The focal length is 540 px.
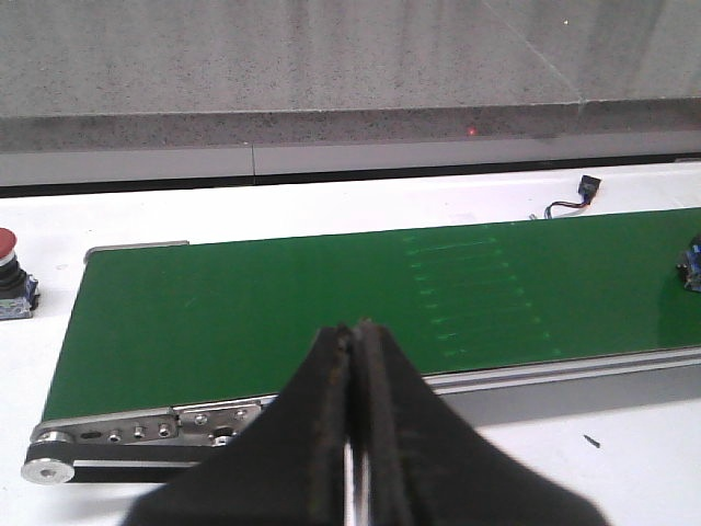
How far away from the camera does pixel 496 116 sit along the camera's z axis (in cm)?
60.7

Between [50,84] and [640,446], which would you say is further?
[50,84]

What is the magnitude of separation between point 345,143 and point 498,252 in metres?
0.23

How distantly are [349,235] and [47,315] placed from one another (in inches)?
10.56

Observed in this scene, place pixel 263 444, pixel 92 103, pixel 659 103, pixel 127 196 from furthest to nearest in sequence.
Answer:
1. pixel 659 103
2. pixel 127 196
3. pixel 92 103
4. pixel 263 444

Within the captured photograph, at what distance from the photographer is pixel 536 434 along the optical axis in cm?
40.1

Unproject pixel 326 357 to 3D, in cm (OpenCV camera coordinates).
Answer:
(-0.5, 2.2, 10.0)

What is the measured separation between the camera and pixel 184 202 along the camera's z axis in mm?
591

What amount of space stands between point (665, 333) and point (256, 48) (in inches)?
21.50

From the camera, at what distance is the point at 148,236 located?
546 millimetres

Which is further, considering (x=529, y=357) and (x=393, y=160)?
(x=393, y=160)

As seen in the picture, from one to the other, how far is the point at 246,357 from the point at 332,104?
1.037ft

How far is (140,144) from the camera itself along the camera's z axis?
22.20 inches

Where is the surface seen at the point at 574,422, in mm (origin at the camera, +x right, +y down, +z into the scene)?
(169, 139, 410)

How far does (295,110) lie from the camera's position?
0.56m

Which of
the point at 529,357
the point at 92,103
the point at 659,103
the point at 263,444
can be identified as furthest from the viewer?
the point at 659,103

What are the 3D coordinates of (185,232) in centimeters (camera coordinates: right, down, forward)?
(-17.0, -0.6, 55.2)

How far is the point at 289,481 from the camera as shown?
63 mm

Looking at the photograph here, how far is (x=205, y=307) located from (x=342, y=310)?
99mm

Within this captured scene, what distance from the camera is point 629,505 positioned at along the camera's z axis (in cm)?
36.4

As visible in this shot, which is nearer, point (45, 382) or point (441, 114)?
point (45, 382)

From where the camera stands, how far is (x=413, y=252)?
441 mm

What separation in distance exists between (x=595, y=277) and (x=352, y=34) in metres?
0.47
